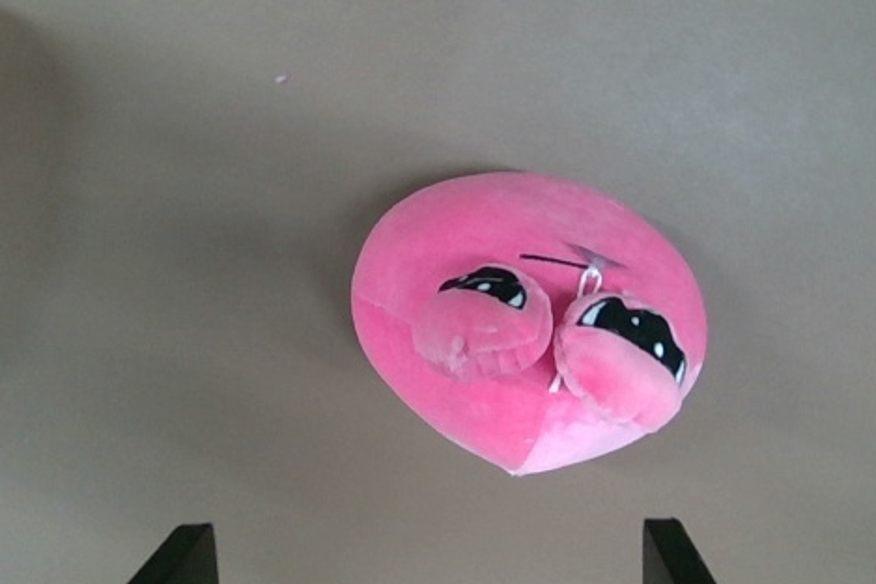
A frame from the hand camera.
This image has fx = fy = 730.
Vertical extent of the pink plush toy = 19.6 centimeters
